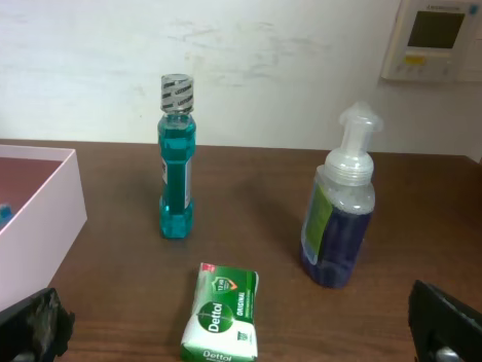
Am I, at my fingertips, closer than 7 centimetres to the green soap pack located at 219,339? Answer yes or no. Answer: no
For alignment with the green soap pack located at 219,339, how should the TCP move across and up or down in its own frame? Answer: 0.3 centimetres left, 13.3 centimetres down
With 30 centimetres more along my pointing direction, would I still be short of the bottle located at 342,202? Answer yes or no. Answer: no
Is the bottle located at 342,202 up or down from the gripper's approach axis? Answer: down
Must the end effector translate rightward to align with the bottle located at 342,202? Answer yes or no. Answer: yes
